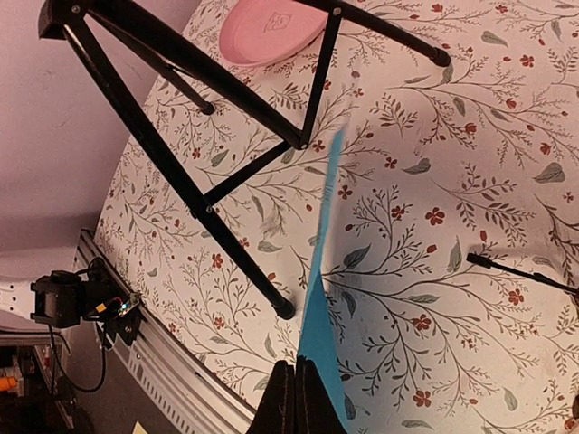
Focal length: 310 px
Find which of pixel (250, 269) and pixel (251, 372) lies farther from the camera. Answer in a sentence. Looking at pixel (250, 269) and pixel (251, 372), the one further back is pixel (251, 372).
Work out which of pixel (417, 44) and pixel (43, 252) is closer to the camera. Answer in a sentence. Between pixel (417, 44) and pixel (43, 252), the one more in the foreground is pixel (417, 44).
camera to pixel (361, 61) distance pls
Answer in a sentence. The image puts pixel (361, 61) at a depth of 12.7 inches.
